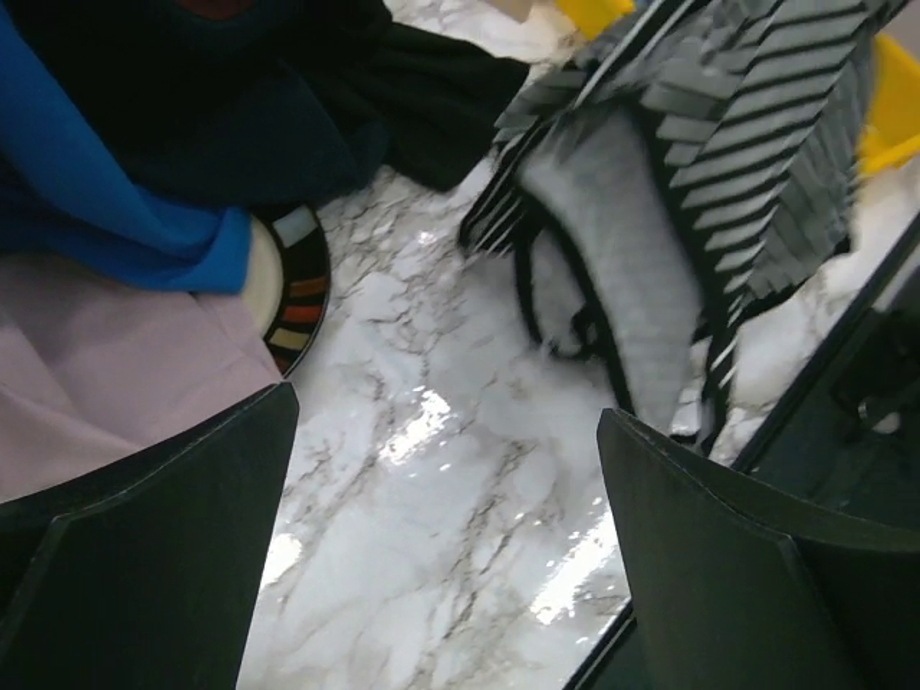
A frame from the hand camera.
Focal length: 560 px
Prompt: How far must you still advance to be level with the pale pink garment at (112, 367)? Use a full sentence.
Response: Looking down the gripper's axis, the fingertips are behind the pale pink garment at (112, 367) by 0.124m.

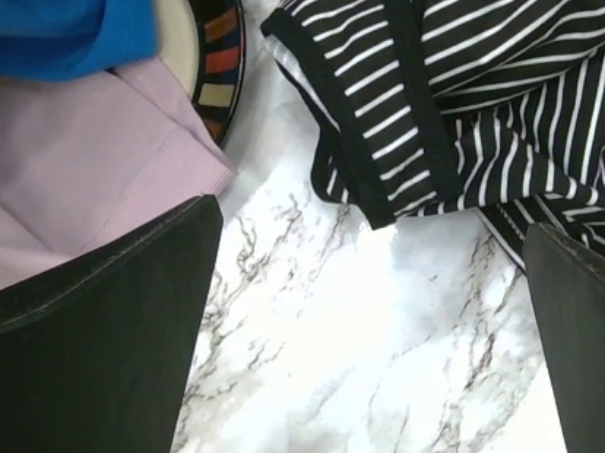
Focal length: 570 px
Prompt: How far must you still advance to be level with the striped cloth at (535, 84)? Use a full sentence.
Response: Looking down the gripper's axis, the fingertips are behind the striped cloth at (535, 84) by 0.116m.

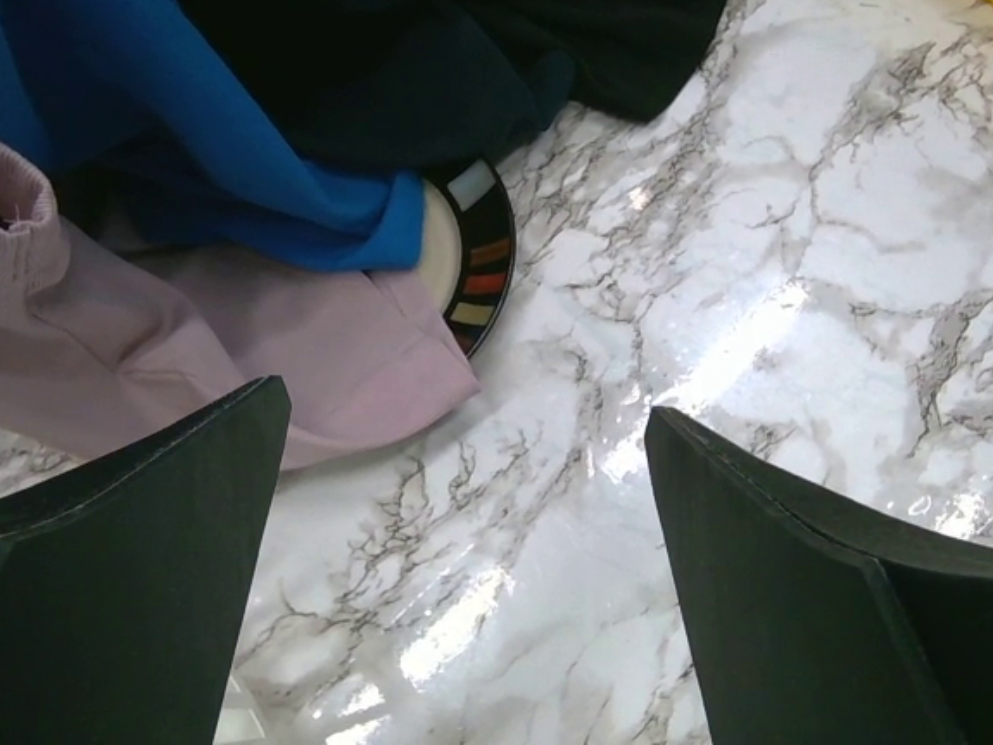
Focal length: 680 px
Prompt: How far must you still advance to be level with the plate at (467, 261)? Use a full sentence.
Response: Looking down the gripper's axis, the fingertips are behind the plate at (467, 261) by 0.197m.

